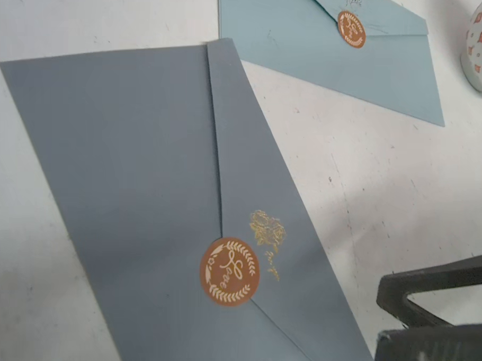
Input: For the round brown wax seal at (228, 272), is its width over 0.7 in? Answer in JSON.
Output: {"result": true}
